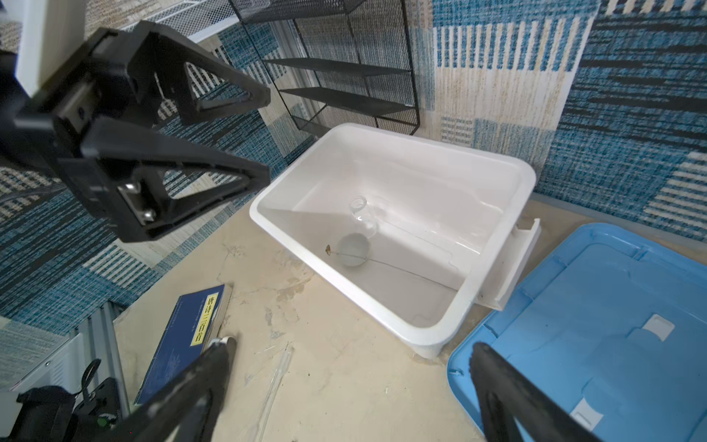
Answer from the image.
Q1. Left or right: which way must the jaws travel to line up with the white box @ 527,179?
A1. Measured against the claw, the white box @ 527,179 lies right.

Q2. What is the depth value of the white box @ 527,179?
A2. From the viewpoint of this photo, the white box @ 527,179 is 27.1cm away.

